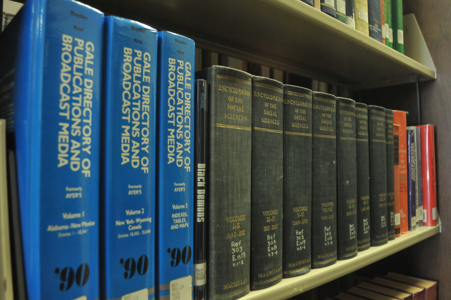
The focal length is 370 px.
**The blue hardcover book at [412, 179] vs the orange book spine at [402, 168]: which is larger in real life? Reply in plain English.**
Between the blue hardcover book at [412, 179] and the orange book spine at [402, 168], the bigger item is the orange book spine.

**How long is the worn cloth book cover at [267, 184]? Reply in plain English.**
The real-world length of the worn cloth book cover at [267, 184] comes to approximately 28.2 cm.

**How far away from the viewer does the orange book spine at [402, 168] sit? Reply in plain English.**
In camera coordinates, the orange book spine at [402, 168] has a depth of 76.1 cm.

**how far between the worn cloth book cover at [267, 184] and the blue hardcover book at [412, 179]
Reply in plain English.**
The 3D distance between the worn cloth book cover at [267, 184] and the blue hardcover book at [412, 179] comes to 44.6 cm.

